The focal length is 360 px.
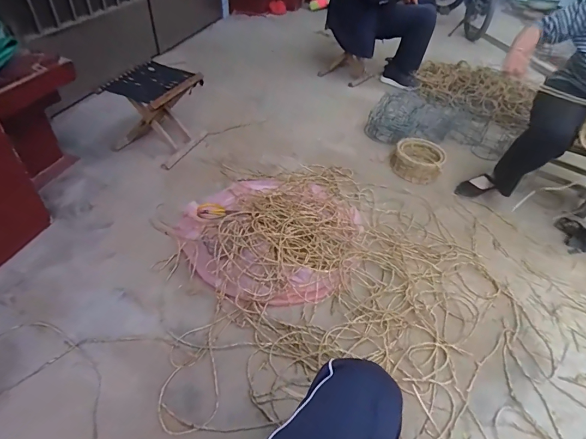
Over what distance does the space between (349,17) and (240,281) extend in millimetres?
1852

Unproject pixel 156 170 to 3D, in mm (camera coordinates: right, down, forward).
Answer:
(-570, -207, 1490)

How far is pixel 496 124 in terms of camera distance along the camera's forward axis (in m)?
1.914

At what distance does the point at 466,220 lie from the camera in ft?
4.796

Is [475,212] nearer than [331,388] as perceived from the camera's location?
No

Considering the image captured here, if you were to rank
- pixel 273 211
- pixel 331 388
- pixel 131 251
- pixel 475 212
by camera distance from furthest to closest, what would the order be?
pixel 475 212 → pixel 273 211 → pixel 131 251 → pixel 331 388

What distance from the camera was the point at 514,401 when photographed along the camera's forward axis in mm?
945

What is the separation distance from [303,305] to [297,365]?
17.8 centimetres

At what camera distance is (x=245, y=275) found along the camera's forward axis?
41.71 inches

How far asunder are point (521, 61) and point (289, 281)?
1072 mm

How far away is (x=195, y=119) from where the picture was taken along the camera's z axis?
67.19 inches

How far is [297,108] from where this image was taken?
2065 millimetres

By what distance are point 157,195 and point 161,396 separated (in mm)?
728

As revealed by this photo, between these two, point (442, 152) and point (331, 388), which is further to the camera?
point (442, 152)

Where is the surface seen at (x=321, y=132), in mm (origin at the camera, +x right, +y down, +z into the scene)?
(152, -472, 1926)

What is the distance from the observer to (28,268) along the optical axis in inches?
40.52

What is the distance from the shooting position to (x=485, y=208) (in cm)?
152.8

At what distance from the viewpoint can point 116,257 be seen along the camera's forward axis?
1143 mm

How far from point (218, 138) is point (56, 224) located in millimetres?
801

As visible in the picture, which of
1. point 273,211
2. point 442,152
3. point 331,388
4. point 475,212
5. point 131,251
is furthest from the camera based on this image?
point 442,152

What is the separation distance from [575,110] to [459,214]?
0.519m

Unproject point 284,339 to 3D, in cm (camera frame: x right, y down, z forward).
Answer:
(-2.5, 33.3, 100.5)

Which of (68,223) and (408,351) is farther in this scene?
(68,223)
